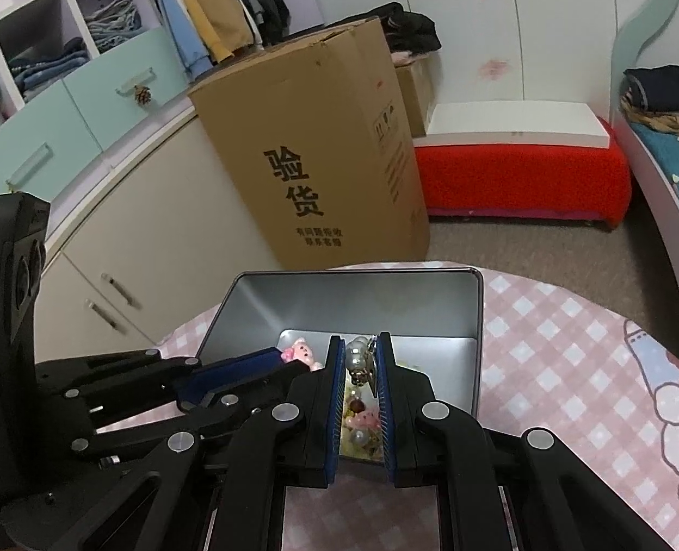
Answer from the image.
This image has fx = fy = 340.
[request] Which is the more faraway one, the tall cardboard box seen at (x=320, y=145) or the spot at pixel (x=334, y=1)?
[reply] the spot at pixel (x=334, y=1)
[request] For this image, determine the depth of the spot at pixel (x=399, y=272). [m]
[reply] around 0.166 m
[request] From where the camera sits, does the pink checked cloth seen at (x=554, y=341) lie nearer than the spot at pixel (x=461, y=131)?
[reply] yes
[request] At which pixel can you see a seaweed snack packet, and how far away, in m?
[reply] I don't see any seaweed snack packet in this image.
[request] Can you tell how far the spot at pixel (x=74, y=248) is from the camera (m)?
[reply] around 0.553 m
